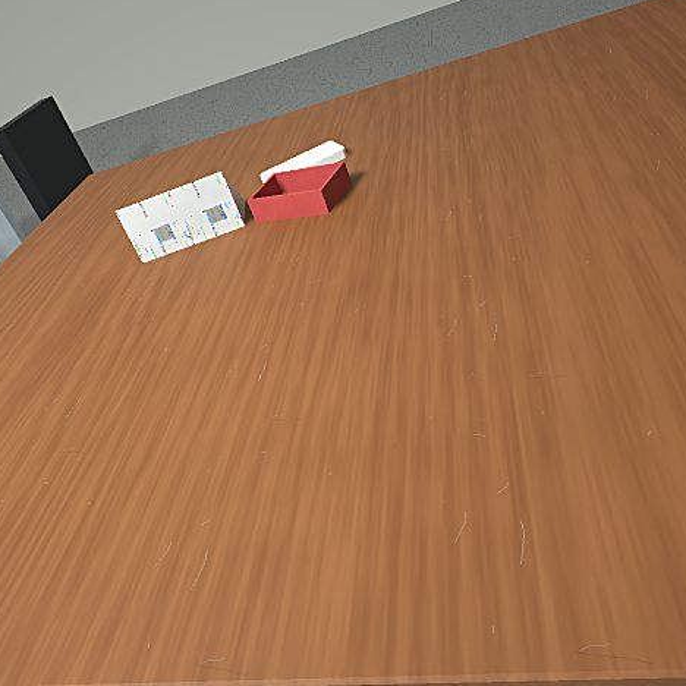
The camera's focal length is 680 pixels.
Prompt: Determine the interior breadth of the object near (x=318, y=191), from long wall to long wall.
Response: About 2.1 in.

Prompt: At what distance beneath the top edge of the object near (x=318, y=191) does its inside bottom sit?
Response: About 0.9 in.

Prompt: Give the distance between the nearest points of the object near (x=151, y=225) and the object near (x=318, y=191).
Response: About 0.5 in.

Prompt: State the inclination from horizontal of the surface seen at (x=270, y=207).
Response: About 90°.

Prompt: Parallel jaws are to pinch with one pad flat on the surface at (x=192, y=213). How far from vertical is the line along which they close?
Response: About 90°.

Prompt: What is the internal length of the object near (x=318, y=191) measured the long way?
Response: About 3.1 in.

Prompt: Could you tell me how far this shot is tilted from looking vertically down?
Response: About 57°.

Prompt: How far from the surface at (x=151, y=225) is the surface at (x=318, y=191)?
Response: About 6.9 in.

